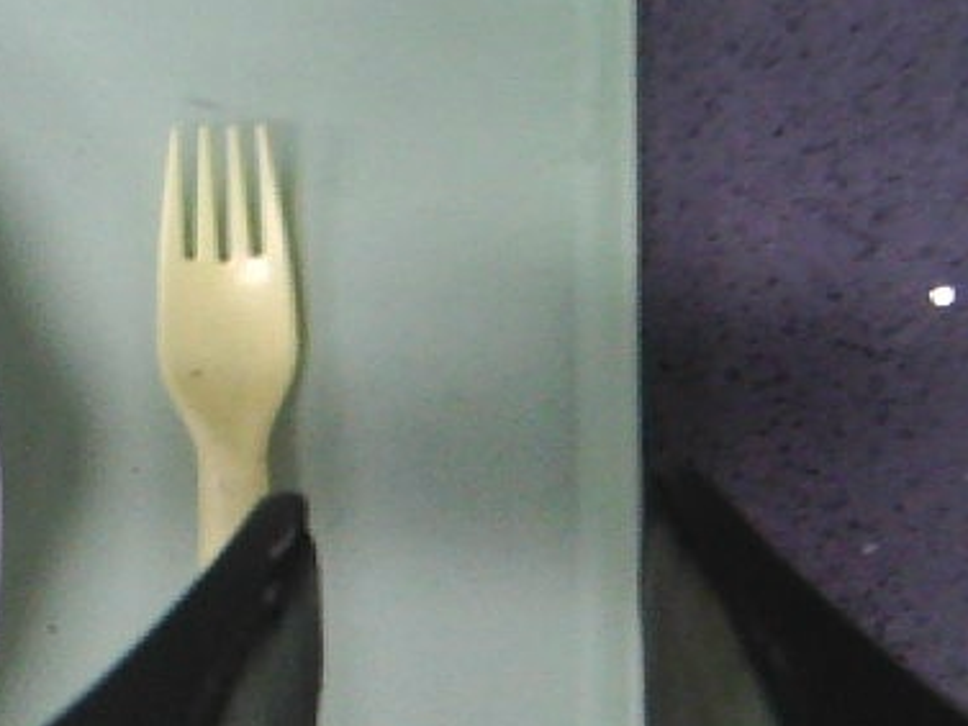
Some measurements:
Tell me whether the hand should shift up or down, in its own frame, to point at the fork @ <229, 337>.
Move the gripper down.
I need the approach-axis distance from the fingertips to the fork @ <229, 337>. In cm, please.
11.6cm in the pointing direction.
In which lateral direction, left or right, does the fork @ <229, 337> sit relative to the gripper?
The fork @ <229, 337>? left.
